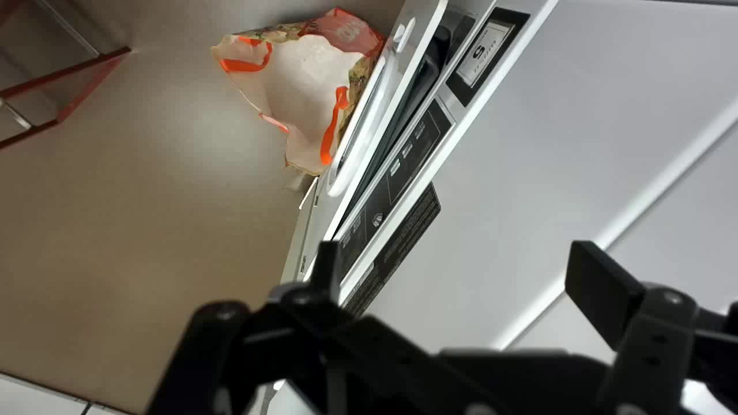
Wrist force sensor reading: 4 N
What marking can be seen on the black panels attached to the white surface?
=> The black panels bear small, light-coloured markings.
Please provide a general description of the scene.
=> The view is tilted and shows a large white object with black panels on its surface, beside a plain brownish surface. An open bag with orange handles stands next to it, and part of a reddish frame appears in a corner. Black gripper parts extend into the foreground.
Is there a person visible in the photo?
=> No, there is not.
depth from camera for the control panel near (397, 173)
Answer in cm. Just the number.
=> 61.7
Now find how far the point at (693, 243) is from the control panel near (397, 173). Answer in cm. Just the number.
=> 45.0
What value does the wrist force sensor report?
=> It reports 4 N.
